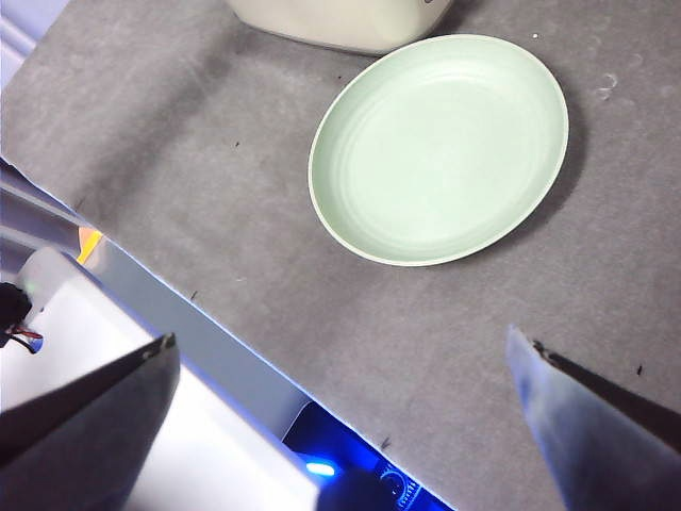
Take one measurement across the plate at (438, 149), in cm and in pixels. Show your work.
True size ≈ 19.5 cm
Edge pixels: (316, 211), (560, 89)
Size in pixels = sqrt((560 - 316)^2 + (211 - 89)^2) = 273 px
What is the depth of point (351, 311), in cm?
36.6
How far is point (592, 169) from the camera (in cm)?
33.1
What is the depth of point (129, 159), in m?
0.538
